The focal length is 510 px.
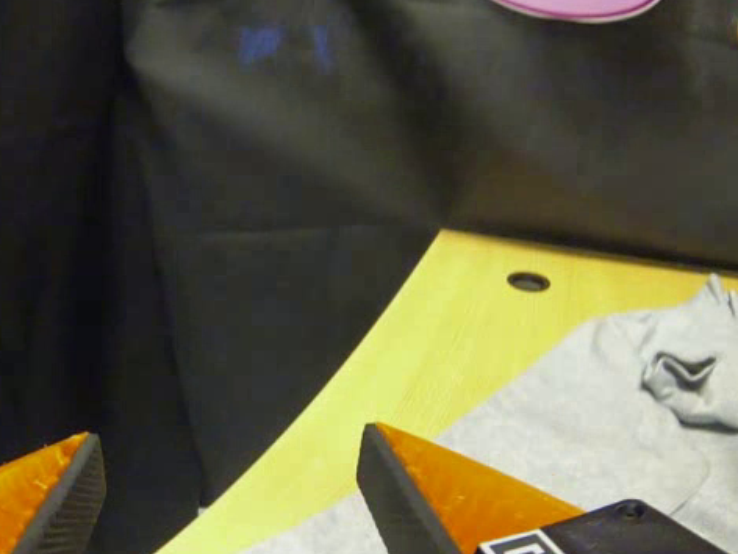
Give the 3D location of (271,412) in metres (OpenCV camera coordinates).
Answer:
(-0.162, 0.277, 0.858)

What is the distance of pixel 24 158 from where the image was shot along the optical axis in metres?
0.392

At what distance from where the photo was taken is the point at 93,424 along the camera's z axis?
579mm

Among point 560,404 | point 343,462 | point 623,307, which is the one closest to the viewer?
point 343,462

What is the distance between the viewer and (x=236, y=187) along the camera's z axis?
65.7 centimetres

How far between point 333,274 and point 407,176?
194 mm

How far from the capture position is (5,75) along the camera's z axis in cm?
33.5

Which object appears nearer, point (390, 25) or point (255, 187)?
point (390, 25)

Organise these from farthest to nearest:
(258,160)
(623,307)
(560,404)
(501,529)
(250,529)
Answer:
(258,160)
(623,307)
(560,404)
(250,529)
(501,529)

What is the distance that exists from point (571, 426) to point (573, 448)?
26 mm

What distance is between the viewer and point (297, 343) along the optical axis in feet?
2.583

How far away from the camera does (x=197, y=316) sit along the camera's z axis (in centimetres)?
75.4

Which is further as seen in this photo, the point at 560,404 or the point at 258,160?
the point at 258,160

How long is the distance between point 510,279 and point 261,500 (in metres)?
0.425

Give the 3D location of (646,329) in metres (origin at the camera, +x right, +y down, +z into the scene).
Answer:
(0.288, 0.067, 0.454)

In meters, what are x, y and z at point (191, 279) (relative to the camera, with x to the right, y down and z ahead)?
(-0.265, 0.007, 0.720)

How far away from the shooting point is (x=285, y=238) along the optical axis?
70.2cm

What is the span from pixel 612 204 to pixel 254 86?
1.700ft

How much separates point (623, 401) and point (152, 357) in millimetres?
649

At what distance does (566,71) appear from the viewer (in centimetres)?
55.0

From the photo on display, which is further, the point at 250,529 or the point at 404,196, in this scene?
the point at 404,196

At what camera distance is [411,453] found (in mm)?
133

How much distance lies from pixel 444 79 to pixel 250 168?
0.293 m
